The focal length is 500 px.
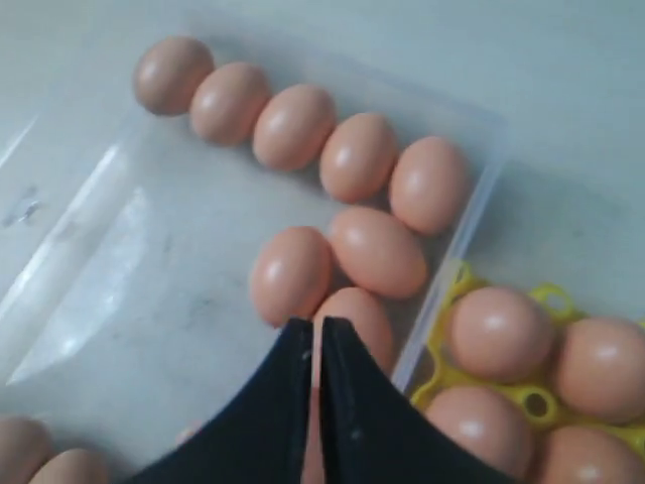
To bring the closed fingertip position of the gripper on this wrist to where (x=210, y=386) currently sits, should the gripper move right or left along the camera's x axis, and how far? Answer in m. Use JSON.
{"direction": "left", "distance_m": 0.061}

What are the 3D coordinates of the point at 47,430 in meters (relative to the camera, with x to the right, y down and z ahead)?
(-0.153, 0.117, 0.281)

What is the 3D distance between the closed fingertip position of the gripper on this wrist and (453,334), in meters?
0.13

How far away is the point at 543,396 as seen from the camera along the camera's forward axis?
0.699ft

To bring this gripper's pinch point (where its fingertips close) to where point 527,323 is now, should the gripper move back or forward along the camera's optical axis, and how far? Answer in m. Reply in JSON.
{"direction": "forward", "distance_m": 0.090}

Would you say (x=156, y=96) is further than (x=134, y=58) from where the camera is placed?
No

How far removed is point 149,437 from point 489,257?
8.40 inches

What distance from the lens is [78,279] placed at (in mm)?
309

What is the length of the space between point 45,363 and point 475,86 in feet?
1.03

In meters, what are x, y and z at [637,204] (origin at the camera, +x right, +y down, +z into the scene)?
(0.181, -0.009, 0.287)

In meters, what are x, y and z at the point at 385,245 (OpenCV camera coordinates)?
(0.033, 0.013, 0.254)

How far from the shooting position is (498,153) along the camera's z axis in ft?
0.98

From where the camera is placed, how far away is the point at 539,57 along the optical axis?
327mm

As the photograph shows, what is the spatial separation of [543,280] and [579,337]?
0.07 meters

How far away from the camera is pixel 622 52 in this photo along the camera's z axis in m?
0.32

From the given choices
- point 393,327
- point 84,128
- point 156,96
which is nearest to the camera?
point 393,327

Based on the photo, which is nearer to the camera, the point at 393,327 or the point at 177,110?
the point at 393,327

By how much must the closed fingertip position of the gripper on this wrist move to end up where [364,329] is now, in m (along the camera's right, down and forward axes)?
(0.021, 0.020, 0.118)

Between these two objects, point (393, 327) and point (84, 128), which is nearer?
point (393, 327)

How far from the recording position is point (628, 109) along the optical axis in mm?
307

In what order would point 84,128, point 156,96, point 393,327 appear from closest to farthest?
point 393,327
point 156,96
point 84,128

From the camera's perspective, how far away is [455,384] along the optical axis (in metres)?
0.23

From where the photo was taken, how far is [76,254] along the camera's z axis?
31.6 centimetres

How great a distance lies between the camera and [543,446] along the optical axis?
201mm

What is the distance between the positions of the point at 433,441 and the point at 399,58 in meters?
0.31

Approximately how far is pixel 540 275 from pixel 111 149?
0.931ft

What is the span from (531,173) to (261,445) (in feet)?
0.91
